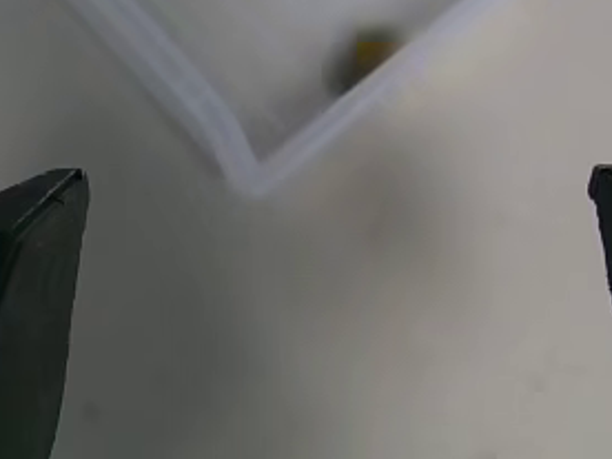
Query: Compute the depth of the surface at column 202, row 318 in camera coordinates.
[a] 365 millimeters
[b] 185 millimeters
Result: [b]
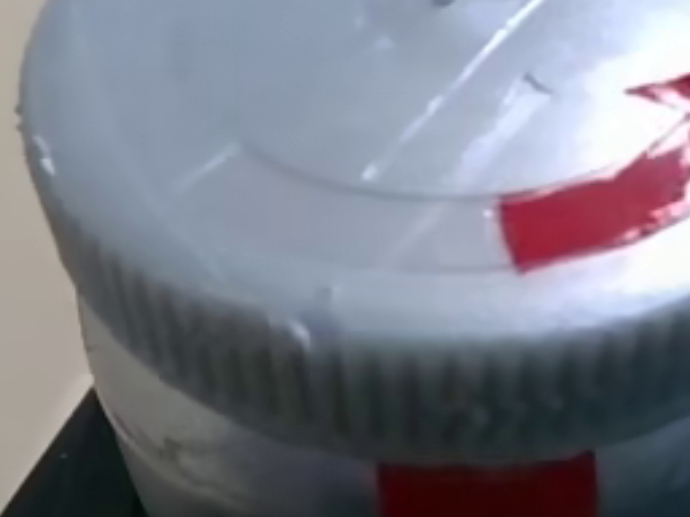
Query: Compute the depth of the ribbed round grey cap at column 437, row 114 in camera coordinates.
[a] 33 millimeters
[b] 16 millimeters
[c] 8 millimeters
[d] 65 millimeters
Result: [d]
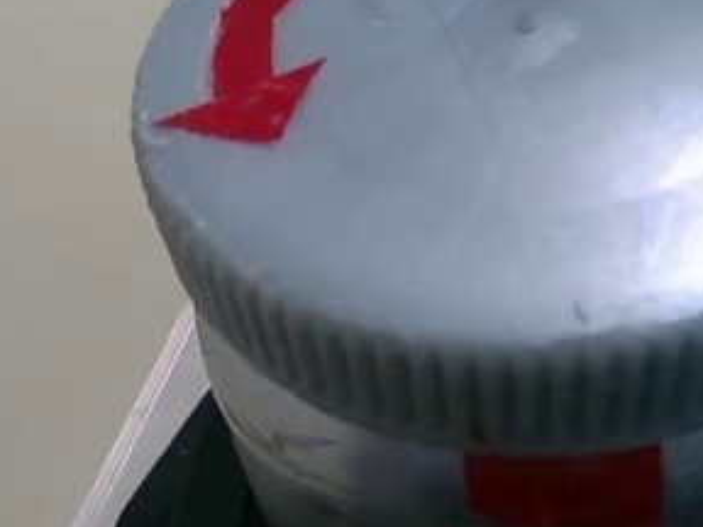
Query: Compute the depth of the round grey cap at column 543, row 181 in camera coordinates.
[a] 113 millimeters
[b] 59 millimeters
Result: [b]
